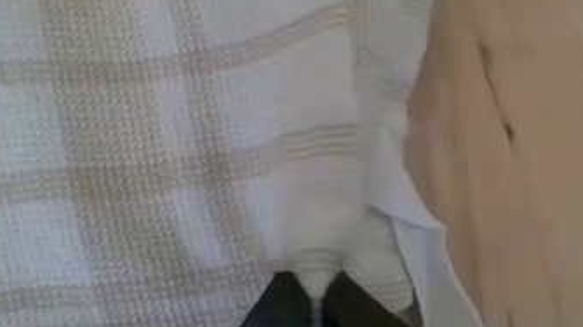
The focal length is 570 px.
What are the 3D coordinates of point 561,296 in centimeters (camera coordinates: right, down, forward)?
(6.0, 3.0, 12.7)

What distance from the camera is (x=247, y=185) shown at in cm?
11.9

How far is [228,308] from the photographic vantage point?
11.5 cm

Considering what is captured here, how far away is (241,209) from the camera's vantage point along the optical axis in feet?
0.39

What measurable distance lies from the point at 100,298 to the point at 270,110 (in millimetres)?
53

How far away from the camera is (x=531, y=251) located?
12.7 centimetres

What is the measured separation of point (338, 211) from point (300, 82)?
2.8 cm

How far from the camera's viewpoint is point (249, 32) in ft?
0.40

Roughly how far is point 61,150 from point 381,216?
0.226ft

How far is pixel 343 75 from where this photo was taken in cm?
11.8

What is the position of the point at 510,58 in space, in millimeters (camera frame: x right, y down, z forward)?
(50, -24, 134)

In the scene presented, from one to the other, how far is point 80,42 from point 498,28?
0.307 feet

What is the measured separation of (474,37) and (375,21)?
0.086 ft

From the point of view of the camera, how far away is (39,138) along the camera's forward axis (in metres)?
0.12

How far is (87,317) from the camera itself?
0.373 ft

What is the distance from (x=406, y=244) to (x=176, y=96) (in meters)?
0.06

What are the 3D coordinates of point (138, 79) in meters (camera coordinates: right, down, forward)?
(-0.033, -0.018, 0.123)

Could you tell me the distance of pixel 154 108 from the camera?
122mm
